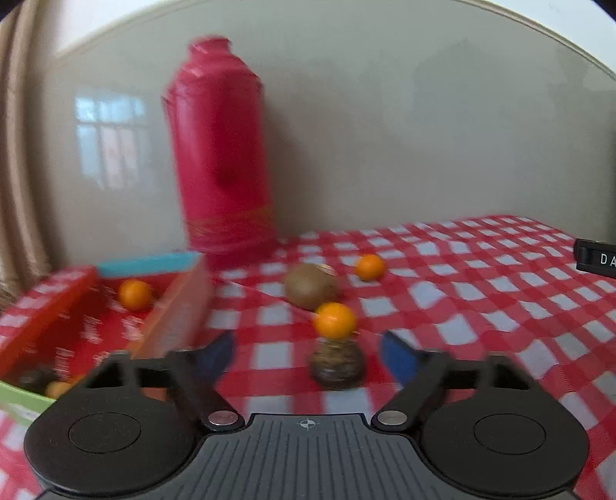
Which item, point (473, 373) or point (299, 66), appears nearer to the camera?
point (473, 373)

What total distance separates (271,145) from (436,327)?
0.430m

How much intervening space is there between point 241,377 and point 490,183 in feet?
2.100

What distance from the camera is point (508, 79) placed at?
1.479 feet

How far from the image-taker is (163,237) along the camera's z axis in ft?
1.822

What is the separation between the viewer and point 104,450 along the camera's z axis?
4.1 cm

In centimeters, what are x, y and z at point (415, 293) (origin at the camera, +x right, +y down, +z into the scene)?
(12.0, 3.0, 30.5)

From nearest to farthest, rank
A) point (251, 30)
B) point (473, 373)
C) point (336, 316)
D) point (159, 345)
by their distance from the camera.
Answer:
point (473, 373)
point (159, 345)
point (336, 316)
point (251, 30)

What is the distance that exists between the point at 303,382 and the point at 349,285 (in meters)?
0.162

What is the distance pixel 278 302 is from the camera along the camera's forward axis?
12.68 inches

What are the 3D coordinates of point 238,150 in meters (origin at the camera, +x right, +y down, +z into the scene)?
(-0.096, -0.160, 0.366)

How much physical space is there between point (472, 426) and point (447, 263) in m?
0.354

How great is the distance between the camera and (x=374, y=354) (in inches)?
8.85

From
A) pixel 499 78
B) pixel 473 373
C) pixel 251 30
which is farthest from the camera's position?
pixel 499 78

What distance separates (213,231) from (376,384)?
12.22 inches

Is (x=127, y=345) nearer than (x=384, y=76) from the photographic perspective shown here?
Yes

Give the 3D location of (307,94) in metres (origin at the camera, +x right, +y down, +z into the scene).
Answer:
(-0.002, -0.325, 0.473)

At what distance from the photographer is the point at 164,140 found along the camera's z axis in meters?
0.485

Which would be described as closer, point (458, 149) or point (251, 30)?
point (251, 30)

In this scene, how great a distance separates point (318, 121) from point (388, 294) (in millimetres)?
360

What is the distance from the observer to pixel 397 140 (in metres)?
0.511

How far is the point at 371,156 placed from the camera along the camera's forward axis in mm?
522

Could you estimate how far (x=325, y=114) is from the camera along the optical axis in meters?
0.489
